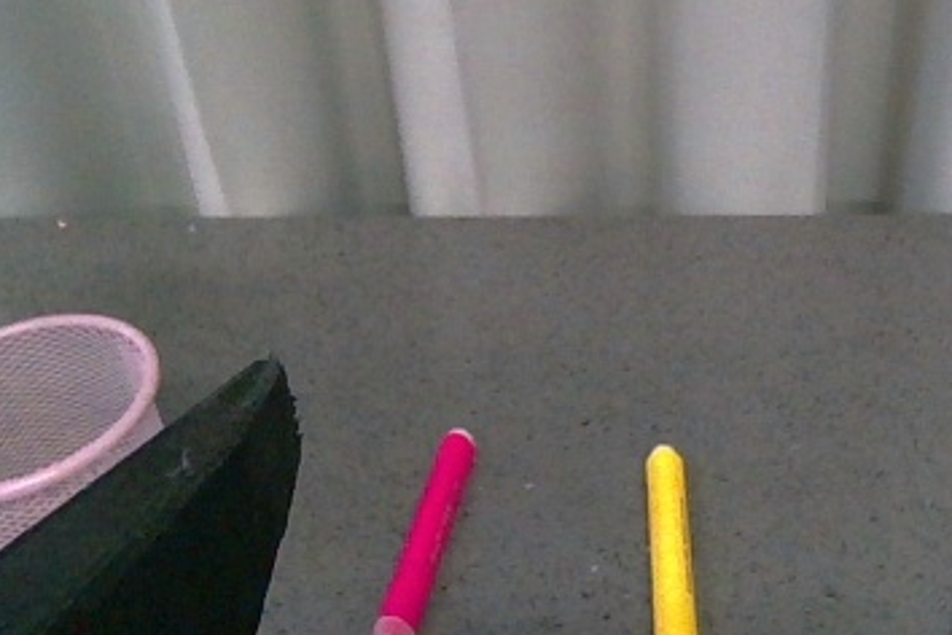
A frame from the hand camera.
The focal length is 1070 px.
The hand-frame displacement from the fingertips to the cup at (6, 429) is 9.1 in to the left, 8.0 in down and 8.0 in forward.
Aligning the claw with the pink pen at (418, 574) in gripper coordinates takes 3.5 in to the left and 10.7 in down.
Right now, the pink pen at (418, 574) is 13.6 in from the gripper tips.
